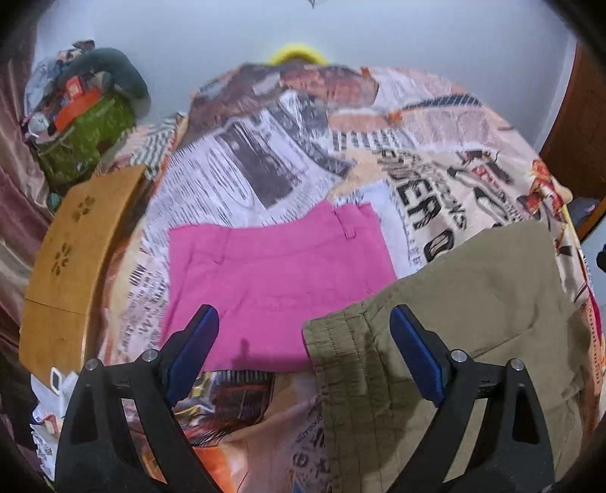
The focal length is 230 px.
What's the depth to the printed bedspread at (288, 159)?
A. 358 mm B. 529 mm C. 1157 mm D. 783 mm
A
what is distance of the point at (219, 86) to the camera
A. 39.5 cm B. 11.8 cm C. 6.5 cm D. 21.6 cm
A
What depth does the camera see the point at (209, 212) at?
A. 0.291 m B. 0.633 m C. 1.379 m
A
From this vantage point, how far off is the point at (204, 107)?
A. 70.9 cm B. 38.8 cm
B
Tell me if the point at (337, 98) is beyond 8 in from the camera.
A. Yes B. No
A
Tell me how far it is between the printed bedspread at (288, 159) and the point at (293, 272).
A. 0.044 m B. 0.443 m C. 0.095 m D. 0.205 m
D
